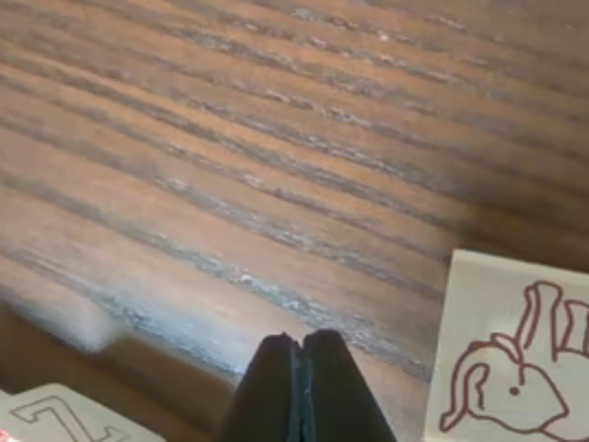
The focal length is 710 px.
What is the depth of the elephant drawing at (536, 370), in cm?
10.5
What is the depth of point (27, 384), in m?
0.154
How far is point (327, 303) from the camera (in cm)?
14.2
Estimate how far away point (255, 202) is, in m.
0.149
